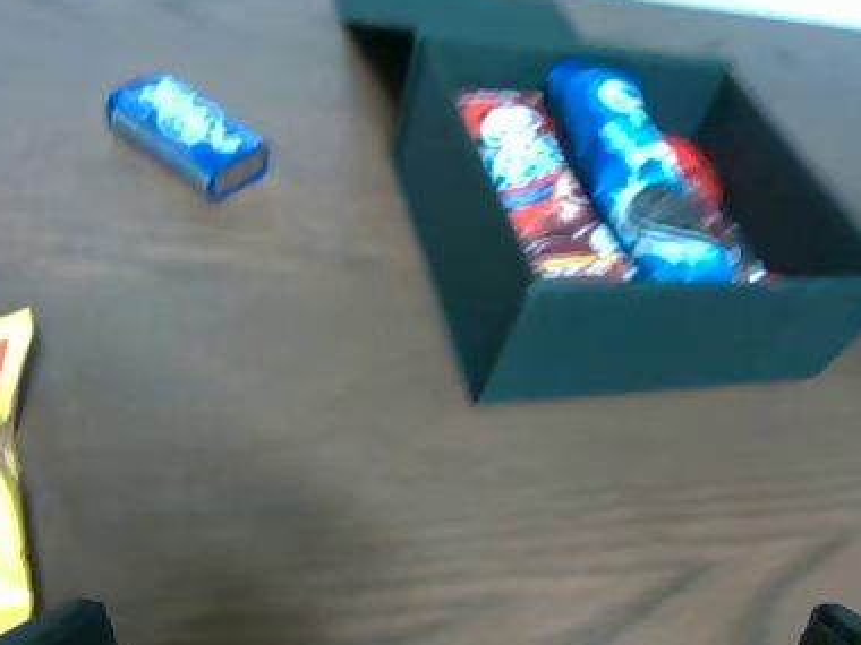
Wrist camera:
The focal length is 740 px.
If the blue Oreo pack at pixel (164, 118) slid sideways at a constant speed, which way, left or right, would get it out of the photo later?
right

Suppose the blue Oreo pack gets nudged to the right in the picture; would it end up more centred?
yes

